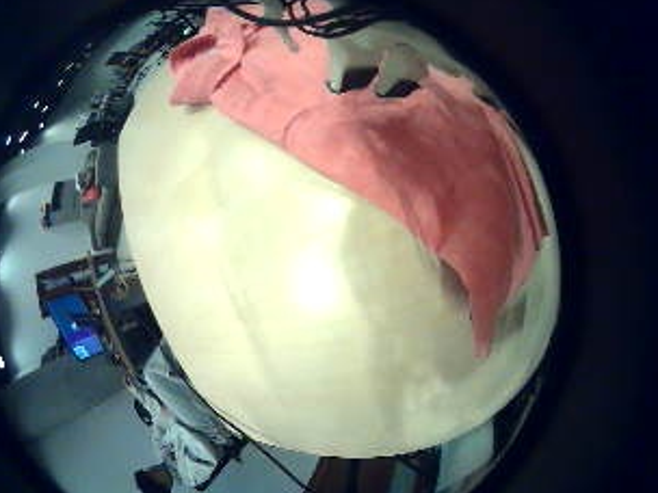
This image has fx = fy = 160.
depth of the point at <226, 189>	0.099 metres
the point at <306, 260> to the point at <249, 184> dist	0.061 metres
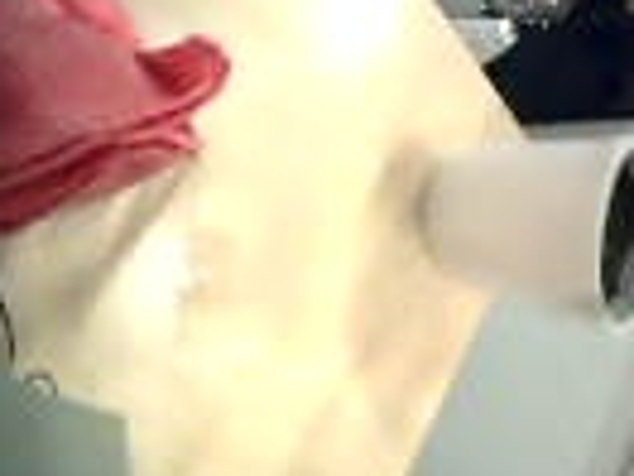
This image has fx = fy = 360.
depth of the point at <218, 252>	0.321 metres
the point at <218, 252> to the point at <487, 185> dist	0.241 metres
